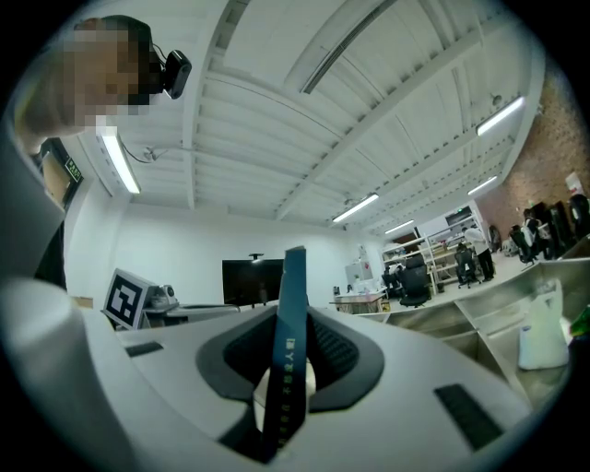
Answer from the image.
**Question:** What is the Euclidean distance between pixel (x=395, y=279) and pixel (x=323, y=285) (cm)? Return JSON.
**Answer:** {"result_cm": 277.7}

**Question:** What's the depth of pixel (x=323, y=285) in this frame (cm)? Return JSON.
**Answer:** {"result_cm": 338.7}

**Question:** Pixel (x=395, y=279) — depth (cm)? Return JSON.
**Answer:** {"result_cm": 399.3}

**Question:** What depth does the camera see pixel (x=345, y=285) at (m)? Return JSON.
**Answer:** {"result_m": 3.759}

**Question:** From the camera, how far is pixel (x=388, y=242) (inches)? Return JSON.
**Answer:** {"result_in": 204.6}

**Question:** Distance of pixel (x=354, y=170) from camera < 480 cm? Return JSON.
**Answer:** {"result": true}

